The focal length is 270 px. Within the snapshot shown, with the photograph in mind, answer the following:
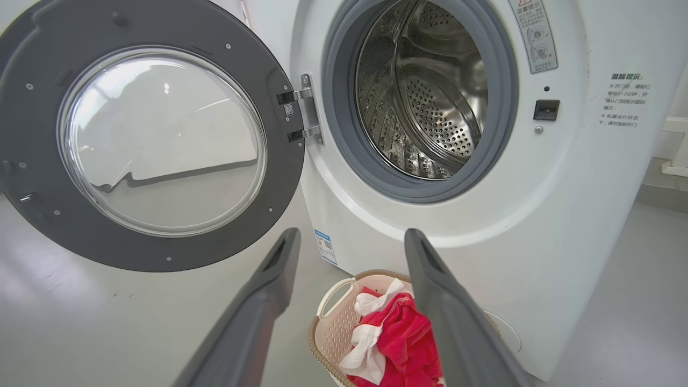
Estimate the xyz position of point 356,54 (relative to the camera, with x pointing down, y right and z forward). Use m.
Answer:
(-0.242, 0.026, 0.473)

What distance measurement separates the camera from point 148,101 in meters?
0.380

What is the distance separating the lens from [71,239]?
15.02 inches

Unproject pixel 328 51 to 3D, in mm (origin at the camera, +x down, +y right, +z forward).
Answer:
(-232, -22, 446)

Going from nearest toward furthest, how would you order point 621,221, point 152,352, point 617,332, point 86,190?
point 621,221
point 86,190
point 617,332
point 152,352

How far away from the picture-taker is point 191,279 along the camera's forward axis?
2.726ft

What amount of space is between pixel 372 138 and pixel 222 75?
1.008 feet

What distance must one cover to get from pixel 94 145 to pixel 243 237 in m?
0.270

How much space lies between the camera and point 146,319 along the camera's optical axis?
714mm

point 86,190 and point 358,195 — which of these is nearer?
point 86,190

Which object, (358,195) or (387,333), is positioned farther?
(358,195)

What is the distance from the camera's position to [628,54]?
0.673 ft

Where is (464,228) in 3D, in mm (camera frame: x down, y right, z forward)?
(59, 191, 411)

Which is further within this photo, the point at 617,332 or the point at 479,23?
the point at 617,332

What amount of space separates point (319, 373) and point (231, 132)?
1.579 ft

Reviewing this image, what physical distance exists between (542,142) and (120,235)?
59.8 centimetres

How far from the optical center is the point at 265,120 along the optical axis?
0.479 metres

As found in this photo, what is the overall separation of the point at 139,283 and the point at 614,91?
1173 mm

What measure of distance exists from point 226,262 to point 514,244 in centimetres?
82.8

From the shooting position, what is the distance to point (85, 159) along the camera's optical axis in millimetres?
362

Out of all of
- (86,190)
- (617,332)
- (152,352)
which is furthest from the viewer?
(152,352)

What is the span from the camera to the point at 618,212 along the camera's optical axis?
0.255 meters

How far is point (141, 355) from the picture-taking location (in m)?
0.612
